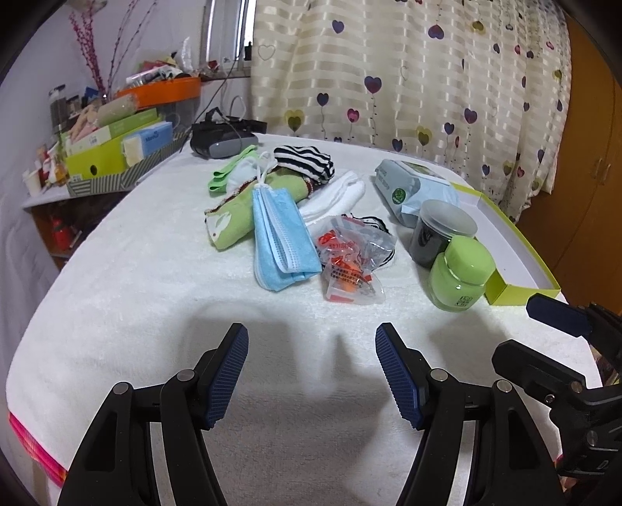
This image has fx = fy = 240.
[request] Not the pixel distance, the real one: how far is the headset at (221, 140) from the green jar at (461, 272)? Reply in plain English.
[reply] The distance is about 45.9 cm.
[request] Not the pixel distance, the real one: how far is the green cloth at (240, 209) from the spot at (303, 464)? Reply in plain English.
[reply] The distance is about 21.6 cm.
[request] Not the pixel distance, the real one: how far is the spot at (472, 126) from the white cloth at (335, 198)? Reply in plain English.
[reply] The distance is about 91.7 cm.
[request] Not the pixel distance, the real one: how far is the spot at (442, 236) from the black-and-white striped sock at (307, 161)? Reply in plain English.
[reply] The distance is about 15.1 cm.
